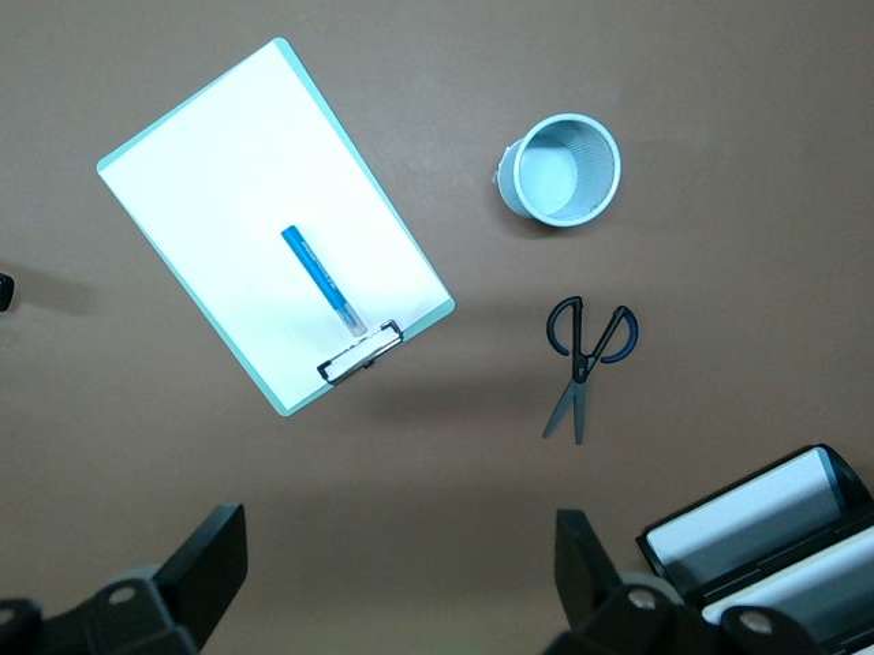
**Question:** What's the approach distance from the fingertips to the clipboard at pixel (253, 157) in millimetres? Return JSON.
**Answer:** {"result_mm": 373}

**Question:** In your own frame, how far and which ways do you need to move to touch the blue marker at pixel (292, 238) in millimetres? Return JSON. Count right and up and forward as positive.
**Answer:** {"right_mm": -130, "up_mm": 108, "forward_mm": 368}

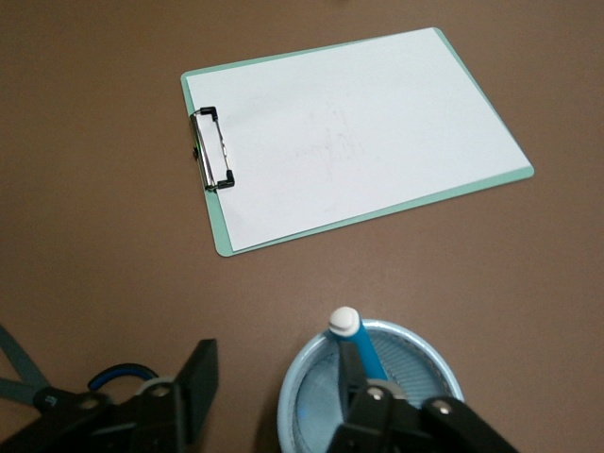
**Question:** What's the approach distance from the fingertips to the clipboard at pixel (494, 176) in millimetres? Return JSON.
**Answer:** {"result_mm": 192}

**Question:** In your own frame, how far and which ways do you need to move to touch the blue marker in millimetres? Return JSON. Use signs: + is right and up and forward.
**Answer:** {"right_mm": 30, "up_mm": 14, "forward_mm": 5}

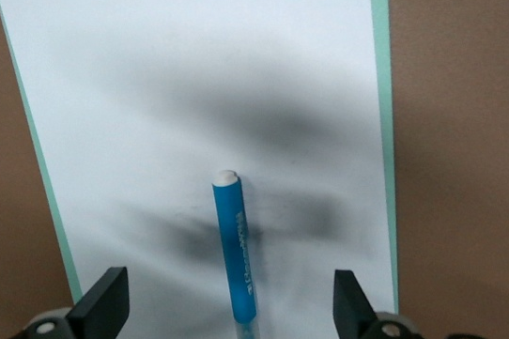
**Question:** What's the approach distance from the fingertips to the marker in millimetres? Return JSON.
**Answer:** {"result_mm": 52}

